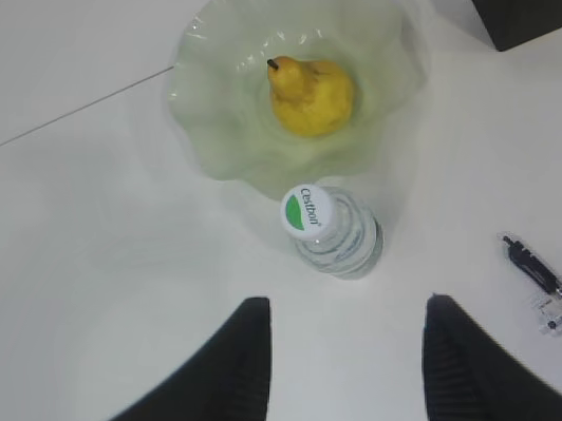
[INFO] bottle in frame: 1.
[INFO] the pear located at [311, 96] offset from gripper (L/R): Left 2.5 centimeters.
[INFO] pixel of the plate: [209, 120]
